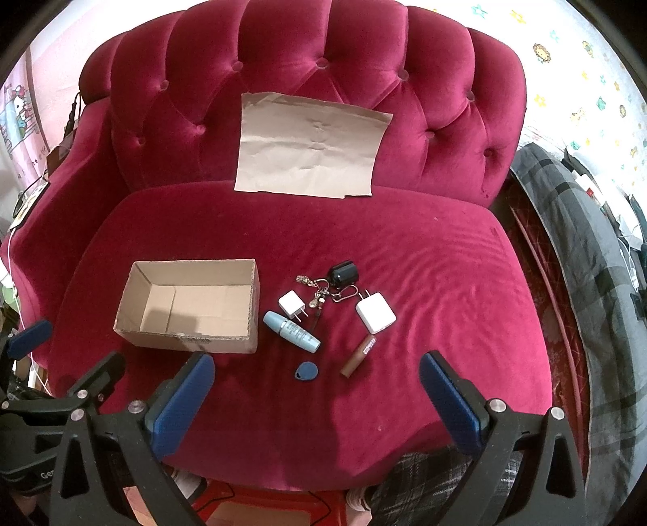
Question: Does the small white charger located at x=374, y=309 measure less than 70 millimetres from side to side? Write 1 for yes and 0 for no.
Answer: 1

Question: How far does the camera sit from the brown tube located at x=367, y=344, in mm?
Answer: 342 millimetres

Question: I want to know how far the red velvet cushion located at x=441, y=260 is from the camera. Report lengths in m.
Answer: 0.45 metres

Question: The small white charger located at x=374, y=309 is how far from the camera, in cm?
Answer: 36 centimetres

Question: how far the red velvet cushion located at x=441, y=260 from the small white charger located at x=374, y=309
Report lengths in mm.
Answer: 200 millimetres

